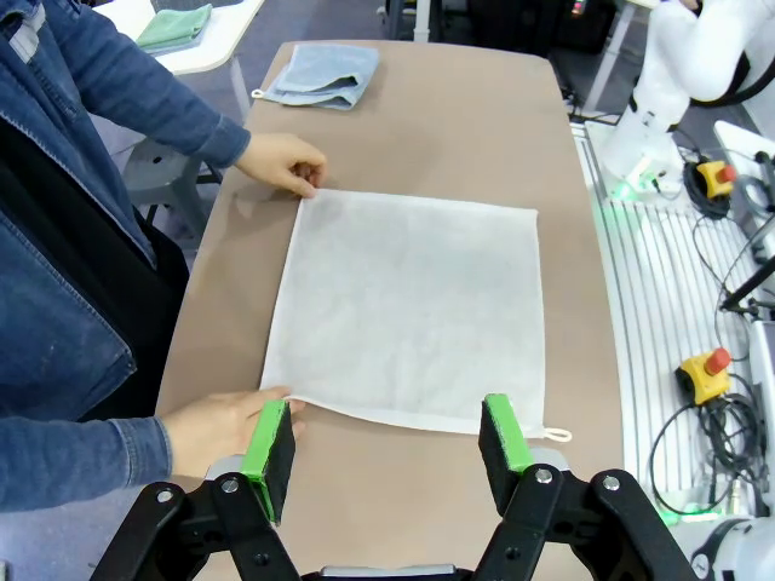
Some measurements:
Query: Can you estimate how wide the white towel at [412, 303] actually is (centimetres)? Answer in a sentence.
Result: The width of the white towel at [412, 303] is 35.6 centimetres.
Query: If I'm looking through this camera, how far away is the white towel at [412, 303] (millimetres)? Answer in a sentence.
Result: The camera sees the white towel at [412, 303] at a depth of 572 millimetres.
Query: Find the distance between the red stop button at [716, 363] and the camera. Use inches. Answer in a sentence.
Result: The red stop button at [716, 363] sits 22.6 inches from the camera.
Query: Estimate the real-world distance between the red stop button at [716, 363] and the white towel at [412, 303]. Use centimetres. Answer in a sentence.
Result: The Euclidean distance from the red stop button at [716, 363] to the white towel at [412, 303] measures 52.1 centimetres.
